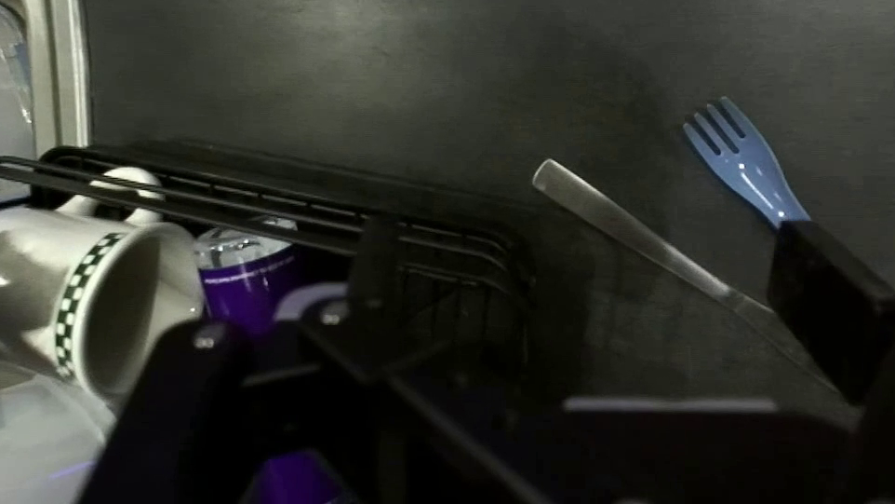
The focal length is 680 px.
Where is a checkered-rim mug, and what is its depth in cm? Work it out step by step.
Pixel: (71, 286)
Opposite edges: (43, 372), (98, 218)
Size in pixels = sqrt((98 - 43)^2 + (372 - 218)^2) = 164 px
True size ≈ 7.0 cm
Depth = focal length * true size / size in pixels = 680 * 7.0 / 164 = 29.0 cm
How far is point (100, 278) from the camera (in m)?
0.29
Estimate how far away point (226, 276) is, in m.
0.31
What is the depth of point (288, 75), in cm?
38.0
